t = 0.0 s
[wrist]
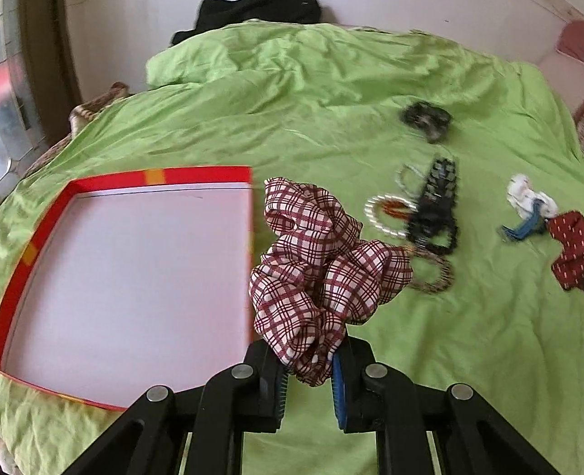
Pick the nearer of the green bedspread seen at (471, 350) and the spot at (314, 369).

Of the green bedspread seen at (471, 350) and the spot at (314, 369), the shallower in depth is the spot at (314, 369).

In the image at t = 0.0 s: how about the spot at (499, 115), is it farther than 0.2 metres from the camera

Yes.

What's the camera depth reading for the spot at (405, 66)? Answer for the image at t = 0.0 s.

From the lens, the spot at (405, 66) is about 0.481 metres away.

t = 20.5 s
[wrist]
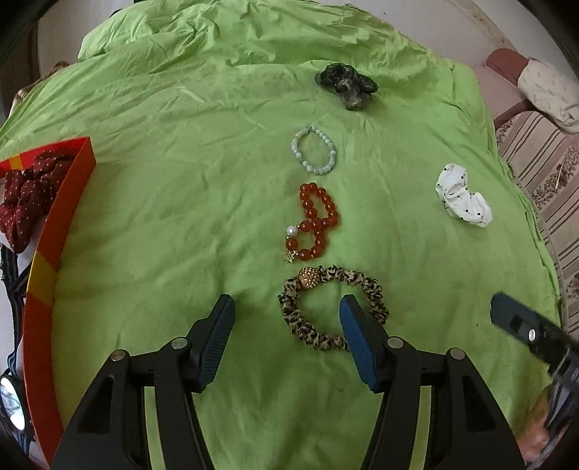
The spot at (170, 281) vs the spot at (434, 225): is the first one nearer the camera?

Yes.

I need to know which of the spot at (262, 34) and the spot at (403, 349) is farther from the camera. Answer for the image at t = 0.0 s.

Comparing the spot at (262, 34) with the spot at (403, 349), the object at greater depth is the spot at (262, 34).

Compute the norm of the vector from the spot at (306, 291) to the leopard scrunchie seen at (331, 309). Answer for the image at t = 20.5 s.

The direct distance between the spot at (306, 291) and the leopard scrunchie seen at (331, 309) works out to 0.019 metres.

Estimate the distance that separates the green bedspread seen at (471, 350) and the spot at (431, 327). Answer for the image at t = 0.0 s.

The actual distance between the green bedspread seen at (471, 350) and the spot at (431, 327) is close to 0.042 metres.

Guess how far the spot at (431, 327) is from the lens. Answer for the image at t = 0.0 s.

The depth at the spot at (431, 327) is 0.202 metres.

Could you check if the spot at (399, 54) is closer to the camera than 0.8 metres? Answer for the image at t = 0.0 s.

Yes.

